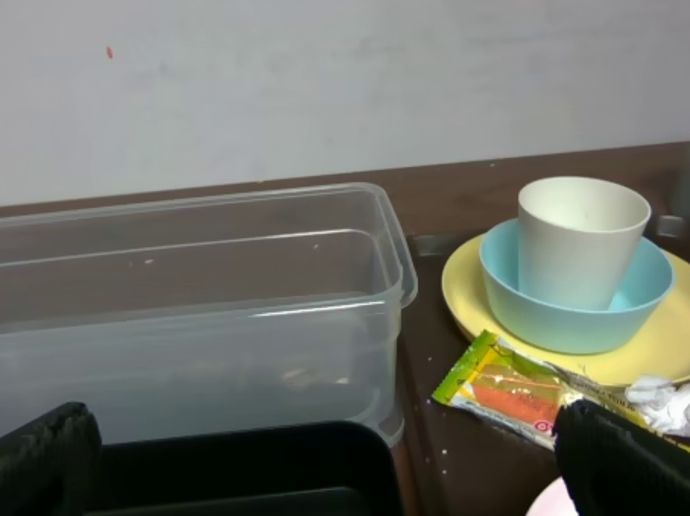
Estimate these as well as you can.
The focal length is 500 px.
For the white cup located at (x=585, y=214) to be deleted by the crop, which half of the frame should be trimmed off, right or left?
Right.
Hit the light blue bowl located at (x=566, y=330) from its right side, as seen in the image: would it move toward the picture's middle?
Yes.
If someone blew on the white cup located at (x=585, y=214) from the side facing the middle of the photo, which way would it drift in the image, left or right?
Right.
